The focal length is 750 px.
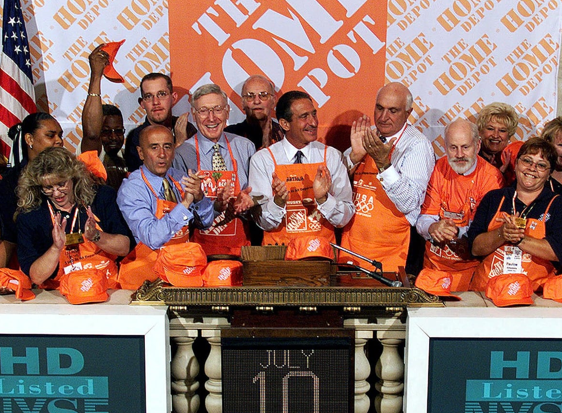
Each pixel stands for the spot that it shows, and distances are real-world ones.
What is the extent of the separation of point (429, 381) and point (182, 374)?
1.30 metres

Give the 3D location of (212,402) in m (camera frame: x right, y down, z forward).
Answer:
(-0.36, 1.04, 3.97)

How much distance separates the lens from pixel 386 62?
19.5ft

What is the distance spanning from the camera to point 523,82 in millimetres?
5876

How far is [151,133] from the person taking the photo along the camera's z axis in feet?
14.4

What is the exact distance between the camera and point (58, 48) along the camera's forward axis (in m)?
5.93

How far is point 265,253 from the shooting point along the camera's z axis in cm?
407

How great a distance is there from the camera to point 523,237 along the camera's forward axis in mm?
4053

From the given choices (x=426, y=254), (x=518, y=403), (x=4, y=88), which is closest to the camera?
(x=518, y=403)

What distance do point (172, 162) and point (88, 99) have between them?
36.5 inches

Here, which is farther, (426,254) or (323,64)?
(323,64)

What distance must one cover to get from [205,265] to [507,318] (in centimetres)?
163

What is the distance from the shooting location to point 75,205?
14.0ft

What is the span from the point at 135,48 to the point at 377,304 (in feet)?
10.5

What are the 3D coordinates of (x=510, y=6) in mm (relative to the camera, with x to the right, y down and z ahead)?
(1771, -1548, 5785)

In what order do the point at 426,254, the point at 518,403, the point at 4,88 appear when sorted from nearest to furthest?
1. the point at 518,403
2. the point at 426,254
3. the point at 4,88

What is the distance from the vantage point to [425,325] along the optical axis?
373 cm

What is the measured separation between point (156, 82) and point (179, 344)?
206 cm

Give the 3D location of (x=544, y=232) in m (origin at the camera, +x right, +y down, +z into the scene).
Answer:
(1.46, 0.14, 4.13)

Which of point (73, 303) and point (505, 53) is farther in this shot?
point (505, 53)

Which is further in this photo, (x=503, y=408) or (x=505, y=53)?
(x=505, y=53)

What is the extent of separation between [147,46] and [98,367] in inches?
117

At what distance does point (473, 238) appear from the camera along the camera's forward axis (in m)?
4.24
